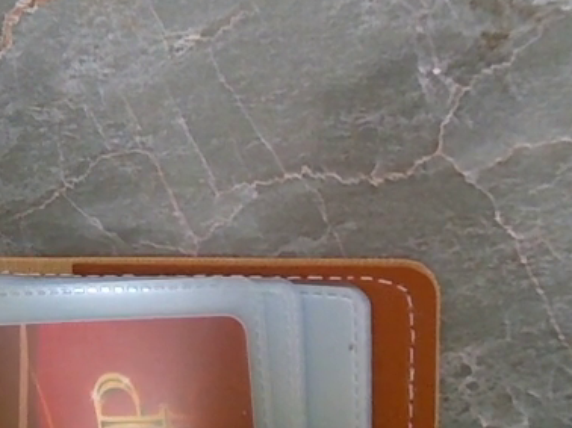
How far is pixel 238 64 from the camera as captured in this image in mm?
89

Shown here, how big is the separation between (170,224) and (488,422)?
0.058 m

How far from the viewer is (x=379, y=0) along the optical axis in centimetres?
8.4

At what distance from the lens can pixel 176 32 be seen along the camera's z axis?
0.090 meters

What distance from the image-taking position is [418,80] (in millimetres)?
85

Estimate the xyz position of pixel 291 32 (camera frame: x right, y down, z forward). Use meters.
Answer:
(0.001, -0.026, 0.087)

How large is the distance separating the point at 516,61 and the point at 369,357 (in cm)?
4.6

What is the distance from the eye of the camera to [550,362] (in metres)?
0.087

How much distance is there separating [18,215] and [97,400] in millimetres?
35

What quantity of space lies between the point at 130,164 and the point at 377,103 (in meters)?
0.040

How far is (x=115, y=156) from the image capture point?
95 millimetres

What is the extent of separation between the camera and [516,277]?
8.6 cm

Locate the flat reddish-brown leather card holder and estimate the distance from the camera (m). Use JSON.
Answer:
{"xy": [395, 353], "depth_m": 0.087}

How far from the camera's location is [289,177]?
0.090 m

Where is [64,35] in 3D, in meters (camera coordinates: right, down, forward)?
(-0.035, -0.028, 0.094)
